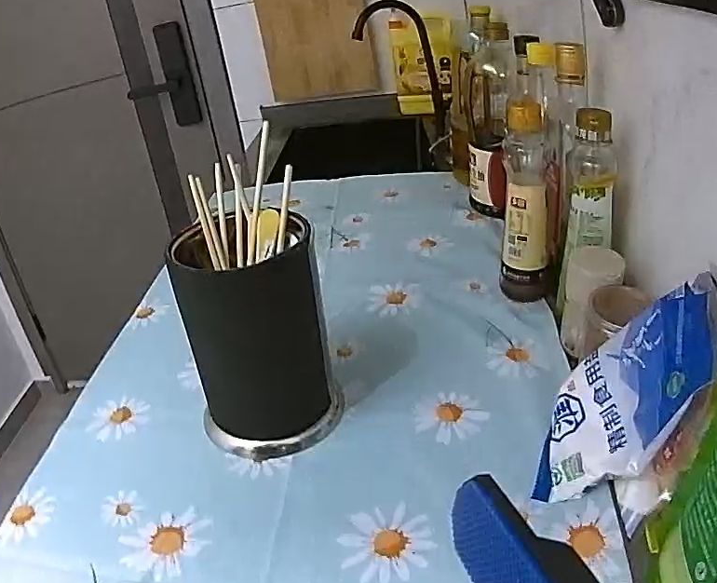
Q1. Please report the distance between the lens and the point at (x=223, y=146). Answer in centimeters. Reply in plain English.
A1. Relative to the camera, the point at (x=223, y=146) sits at a depth of 144.4 centimetres.

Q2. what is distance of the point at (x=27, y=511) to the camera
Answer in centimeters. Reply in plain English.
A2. Measured from the camera, the point at (x=27, y=511) is 38.0 centimetres away.

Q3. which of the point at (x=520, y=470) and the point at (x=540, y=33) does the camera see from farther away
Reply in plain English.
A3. Out of the point at (x=520, y=470) and the point at (x=540, y=33), the one further from the camera is the point at (x=540, y=33).

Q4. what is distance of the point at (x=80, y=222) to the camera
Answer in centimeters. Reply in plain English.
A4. Measured from the camera, the point at (x=80, y=222) is 157.2 centimetres away.

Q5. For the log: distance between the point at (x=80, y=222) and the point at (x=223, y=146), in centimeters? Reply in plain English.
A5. The distance of the point at (x=80, y=222) from the point at (x=223, y=146) is about 52.5 centimetres.

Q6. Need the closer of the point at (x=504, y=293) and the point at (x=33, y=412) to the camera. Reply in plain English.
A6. Of the point at (x=504, y=293) and the point at (x=33, y=412), the camera is closer to the point at (x=504, y=293).

